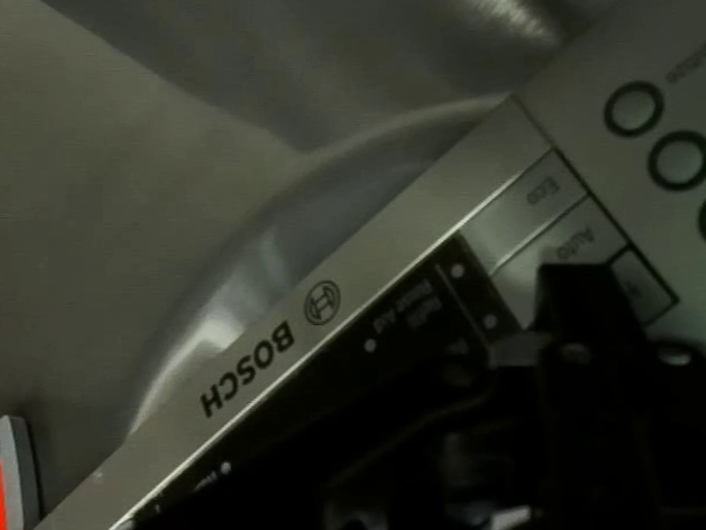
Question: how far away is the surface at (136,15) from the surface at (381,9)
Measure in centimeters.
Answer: 14.6cm

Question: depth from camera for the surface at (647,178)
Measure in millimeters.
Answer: 172mm

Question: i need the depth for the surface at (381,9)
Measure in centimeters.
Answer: 26.5cm

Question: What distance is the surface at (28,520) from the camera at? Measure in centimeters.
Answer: 27.8cm

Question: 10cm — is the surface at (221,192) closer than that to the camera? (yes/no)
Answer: No

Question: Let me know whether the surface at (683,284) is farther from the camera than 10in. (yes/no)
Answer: No

